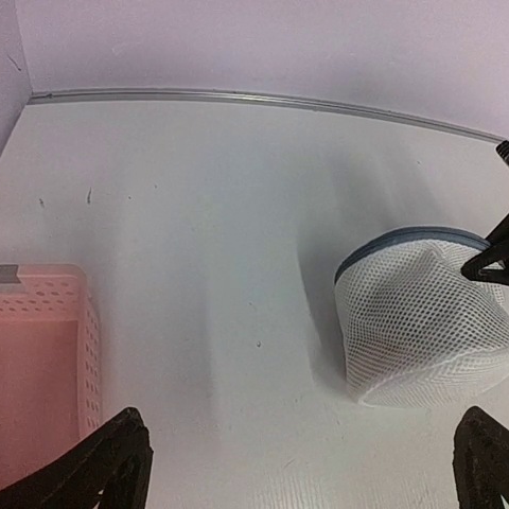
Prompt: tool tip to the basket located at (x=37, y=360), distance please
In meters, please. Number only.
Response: 0.311

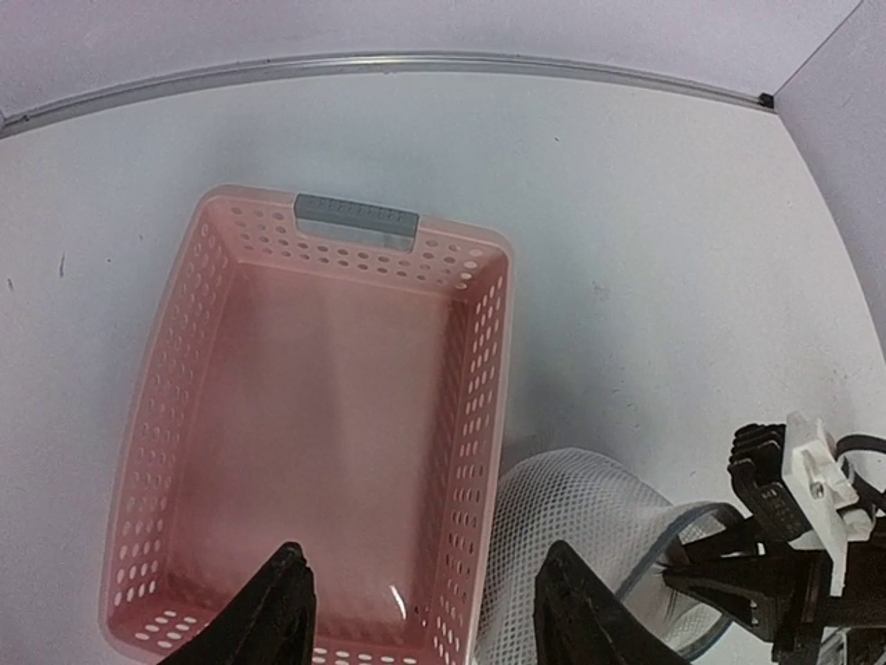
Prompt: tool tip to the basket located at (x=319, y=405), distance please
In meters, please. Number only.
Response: 0.245

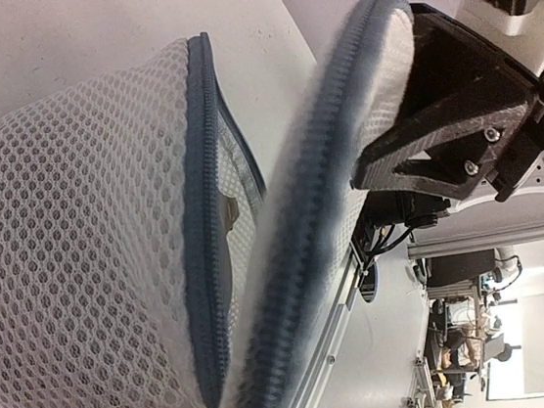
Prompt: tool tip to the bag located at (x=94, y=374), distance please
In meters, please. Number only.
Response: 0.054

